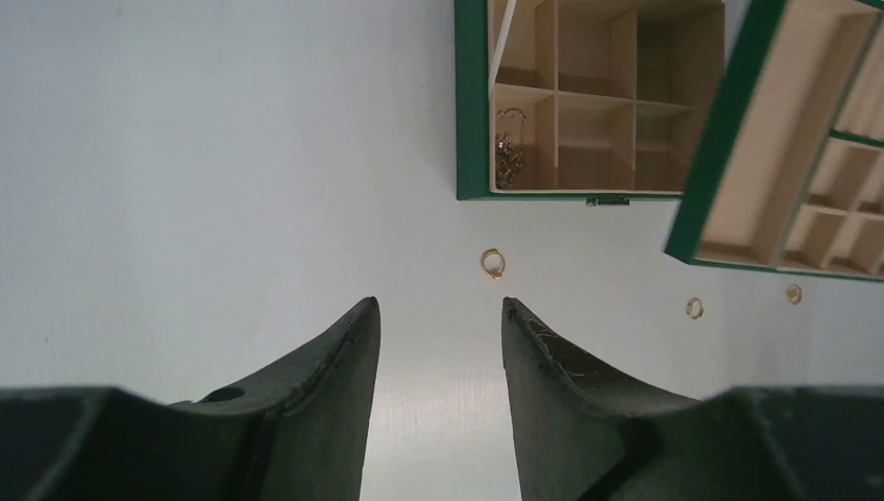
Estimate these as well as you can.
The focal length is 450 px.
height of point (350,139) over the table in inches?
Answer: 0.0 in
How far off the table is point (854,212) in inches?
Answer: 6.4 in
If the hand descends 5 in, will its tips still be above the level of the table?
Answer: Yes
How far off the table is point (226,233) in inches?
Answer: 0.0 in
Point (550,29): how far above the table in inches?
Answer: 1.1 in
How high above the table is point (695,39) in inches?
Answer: 1.4 in
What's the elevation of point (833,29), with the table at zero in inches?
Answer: 7.1 in
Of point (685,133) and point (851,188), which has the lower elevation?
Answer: Point (685,133)
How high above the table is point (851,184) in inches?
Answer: 6.4 in
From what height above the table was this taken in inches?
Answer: 13.9 in
